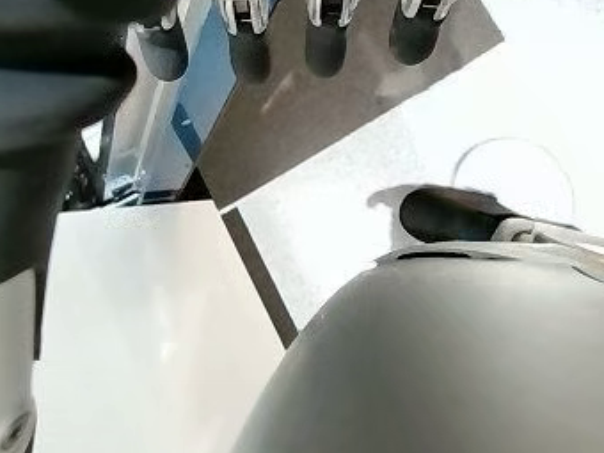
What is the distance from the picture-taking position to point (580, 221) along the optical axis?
61.3 centimetres

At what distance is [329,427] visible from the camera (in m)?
0.104

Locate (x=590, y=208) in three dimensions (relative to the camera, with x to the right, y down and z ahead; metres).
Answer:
(0.295, -0.019, 0.611)

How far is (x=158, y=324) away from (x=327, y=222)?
0.286 meters

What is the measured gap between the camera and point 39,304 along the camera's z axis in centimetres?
7.3

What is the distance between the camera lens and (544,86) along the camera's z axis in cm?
60.9

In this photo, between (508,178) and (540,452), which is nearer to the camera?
(540,452)

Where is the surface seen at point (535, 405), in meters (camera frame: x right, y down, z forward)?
(0.049, 0.038, 0.125)

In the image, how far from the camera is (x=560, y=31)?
605 millimetres

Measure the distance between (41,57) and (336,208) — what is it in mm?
606

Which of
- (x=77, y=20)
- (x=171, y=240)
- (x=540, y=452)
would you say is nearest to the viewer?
(x=77, y=20)

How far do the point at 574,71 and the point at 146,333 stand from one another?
0.499 meters

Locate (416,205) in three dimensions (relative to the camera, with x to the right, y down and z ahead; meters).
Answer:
(0.125, -0.024, 0.628)

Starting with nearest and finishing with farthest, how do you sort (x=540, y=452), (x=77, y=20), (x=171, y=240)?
(x=77, y=20), (x=540, y=452), (x=171, y=240)

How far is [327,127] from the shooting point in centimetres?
65.6

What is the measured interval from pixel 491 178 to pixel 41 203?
1.994 feet

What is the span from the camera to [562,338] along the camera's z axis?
0.479ft

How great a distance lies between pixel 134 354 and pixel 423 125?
16.10 inches

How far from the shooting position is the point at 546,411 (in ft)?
0.403

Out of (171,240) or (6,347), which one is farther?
(171,240)

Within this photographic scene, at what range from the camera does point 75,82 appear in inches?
2.22

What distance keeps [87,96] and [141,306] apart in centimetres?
37.6
